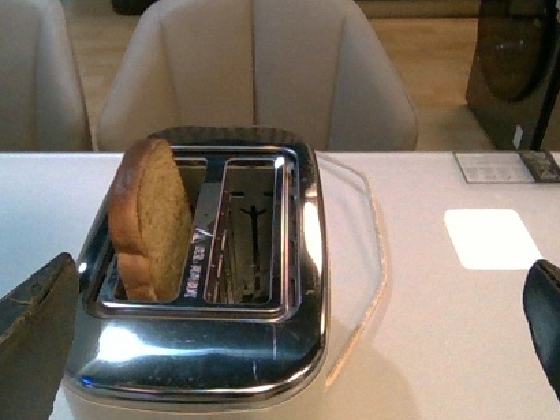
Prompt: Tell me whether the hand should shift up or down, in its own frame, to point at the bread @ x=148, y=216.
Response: down

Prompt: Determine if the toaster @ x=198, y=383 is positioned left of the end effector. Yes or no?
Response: yes

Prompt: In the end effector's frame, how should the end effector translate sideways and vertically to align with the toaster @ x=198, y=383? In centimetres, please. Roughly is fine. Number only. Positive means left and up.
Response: +4, -15

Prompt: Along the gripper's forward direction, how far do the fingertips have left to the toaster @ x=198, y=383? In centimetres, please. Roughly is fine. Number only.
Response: 9

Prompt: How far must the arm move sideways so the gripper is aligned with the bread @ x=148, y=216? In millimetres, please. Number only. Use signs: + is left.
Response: +71

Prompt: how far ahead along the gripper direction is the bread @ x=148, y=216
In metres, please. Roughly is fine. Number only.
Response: 0.18

